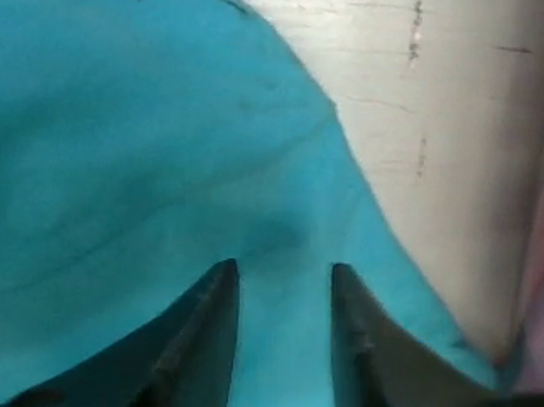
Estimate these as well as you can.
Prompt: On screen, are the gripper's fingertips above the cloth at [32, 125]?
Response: no

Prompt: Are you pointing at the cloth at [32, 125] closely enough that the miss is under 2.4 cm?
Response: no

